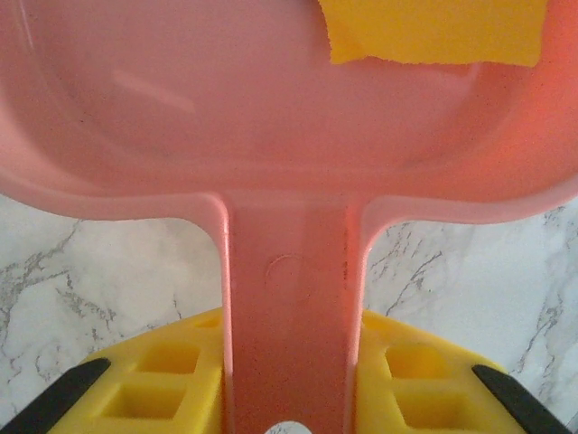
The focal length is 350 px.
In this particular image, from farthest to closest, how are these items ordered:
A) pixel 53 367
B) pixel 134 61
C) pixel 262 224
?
pixel 53 367
pixel 134 61
pixel 262 224

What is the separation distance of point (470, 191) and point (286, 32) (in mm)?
57

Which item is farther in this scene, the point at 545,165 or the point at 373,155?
the point at 373,155

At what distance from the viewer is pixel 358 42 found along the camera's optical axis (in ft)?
0.259

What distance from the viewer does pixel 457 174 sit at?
0.086 meters

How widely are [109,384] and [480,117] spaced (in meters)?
0.102

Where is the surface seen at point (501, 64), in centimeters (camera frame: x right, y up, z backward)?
(5.4, 3.8, -8.8)

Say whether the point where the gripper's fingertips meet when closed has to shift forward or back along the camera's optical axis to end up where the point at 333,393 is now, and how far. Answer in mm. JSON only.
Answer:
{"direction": "back", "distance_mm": 25}

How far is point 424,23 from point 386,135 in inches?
1.05

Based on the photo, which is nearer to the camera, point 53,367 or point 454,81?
point 454,81

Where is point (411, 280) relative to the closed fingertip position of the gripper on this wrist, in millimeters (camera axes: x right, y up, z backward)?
(41, 8, -23)

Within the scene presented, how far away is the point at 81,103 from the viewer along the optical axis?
0.086m

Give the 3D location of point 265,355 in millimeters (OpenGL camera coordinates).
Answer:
(-4, -27, -69)

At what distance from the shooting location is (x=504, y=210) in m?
0.062

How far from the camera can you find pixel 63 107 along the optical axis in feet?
0.274

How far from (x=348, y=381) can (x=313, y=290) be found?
20 mm

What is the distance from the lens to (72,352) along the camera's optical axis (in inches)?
4.49

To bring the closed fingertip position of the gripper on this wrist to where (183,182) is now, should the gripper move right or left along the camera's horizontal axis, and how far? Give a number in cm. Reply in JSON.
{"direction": "left", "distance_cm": 2.6}

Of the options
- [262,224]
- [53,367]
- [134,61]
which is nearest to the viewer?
[262,224]

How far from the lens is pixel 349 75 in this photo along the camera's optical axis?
0.090m

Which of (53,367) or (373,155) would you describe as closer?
(373,155)

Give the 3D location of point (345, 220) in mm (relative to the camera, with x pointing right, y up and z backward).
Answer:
(11, -1, -65)

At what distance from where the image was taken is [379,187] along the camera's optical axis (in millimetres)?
88

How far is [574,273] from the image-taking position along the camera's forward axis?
12.5cm

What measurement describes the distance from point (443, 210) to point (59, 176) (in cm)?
7.2

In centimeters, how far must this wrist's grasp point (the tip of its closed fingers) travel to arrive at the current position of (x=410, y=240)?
4.8
